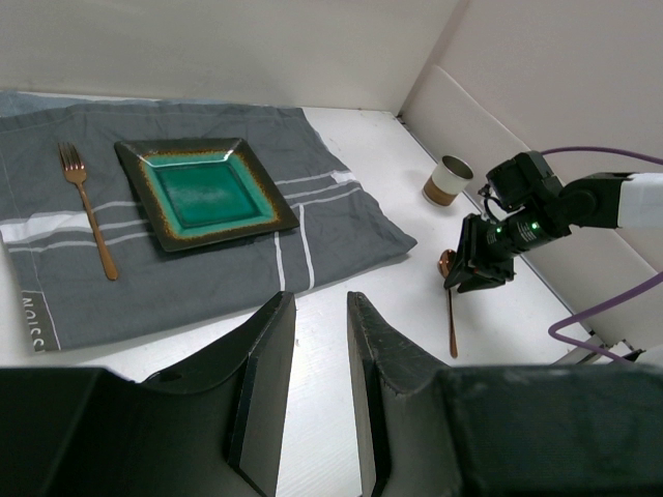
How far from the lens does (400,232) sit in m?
0.69

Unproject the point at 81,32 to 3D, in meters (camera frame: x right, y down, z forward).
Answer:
(-0.363, -0.318, 0.575)

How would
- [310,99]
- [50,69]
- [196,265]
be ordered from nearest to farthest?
[196,265] < [50,69] < [310,99]

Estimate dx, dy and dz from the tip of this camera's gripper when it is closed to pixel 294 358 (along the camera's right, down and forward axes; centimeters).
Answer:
(-4.2, 10.9, 33.8)

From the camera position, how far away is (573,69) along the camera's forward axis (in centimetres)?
75.5

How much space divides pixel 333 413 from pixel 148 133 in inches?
18.95

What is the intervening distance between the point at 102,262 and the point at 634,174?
0.61 metres

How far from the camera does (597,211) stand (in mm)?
463

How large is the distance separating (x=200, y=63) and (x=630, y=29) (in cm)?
73.5

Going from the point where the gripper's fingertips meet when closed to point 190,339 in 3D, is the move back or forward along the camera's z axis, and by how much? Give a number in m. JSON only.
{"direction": "forward", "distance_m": 0.303}

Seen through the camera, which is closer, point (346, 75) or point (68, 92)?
point (68, 92)

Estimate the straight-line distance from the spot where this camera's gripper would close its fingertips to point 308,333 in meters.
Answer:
0.38

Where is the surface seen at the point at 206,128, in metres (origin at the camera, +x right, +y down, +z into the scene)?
(-0.211, -0.208, 0.667)

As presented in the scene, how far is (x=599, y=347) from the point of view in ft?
2.49

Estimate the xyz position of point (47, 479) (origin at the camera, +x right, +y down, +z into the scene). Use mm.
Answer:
(-21, 16, 29)

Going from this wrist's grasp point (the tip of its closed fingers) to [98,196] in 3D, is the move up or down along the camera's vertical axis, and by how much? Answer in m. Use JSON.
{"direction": "up", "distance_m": 0.090}

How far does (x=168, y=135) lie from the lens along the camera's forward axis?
62.3cm

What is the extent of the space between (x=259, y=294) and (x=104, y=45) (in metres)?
0.45

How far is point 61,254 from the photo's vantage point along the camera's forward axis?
0.44 meters

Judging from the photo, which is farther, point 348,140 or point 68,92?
point 348,140

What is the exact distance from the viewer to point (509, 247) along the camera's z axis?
0.57 metres

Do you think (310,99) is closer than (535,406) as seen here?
No

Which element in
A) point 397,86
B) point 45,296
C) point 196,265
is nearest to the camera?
point 45,296

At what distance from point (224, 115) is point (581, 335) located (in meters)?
0.76

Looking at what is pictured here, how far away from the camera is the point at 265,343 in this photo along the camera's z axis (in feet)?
0.31

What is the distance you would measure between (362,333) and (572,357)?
73.5 cm

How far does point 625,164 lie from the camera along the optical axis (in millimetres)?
719
